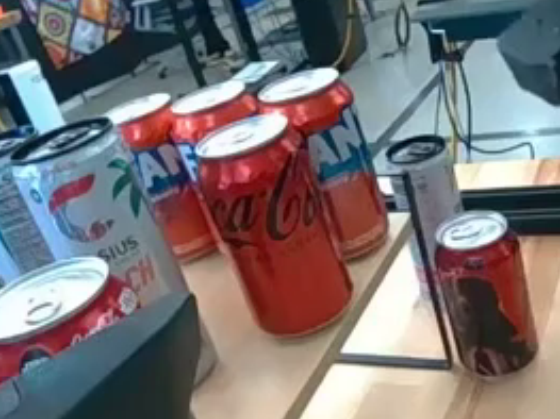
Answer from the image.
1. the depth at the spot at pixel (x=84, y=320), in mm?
263mm
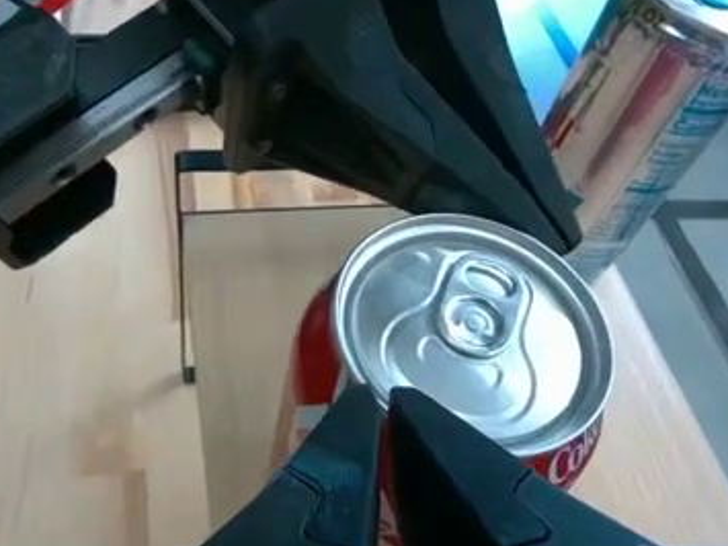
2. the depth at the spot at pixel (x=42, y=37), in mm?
108mm
